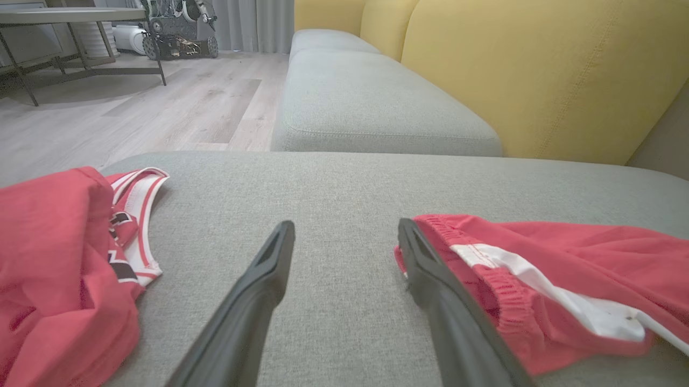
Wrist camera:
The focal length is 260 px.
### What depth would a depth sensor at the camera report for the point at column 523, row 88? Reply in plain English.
Maybe 63.4 cm.

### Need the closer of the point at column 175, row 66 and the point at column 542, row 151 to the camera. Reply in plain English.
Going with the point at column 542, row 151.

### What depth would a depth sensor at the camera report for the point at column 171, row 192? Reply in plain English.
Roughly 28.9 cm.

